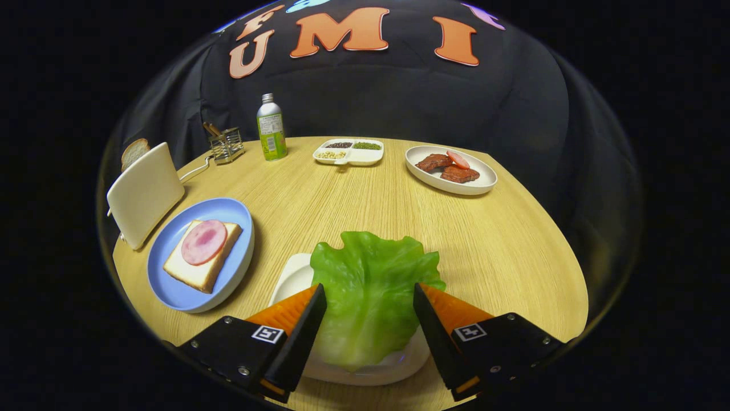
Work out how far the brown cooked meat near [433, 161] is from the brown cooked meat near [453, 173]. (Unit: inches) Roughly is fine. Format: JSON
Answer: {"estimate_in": 2}
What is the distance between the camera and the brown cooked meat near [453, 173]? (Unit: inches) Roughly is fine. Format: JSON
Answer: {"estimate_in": 13}
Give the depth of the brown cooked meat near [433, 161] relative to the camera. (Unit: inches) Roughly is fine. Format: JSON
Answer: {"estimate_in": 14}
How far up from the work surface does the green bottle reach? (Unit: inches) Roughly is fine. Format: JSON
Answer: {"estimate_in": 7}
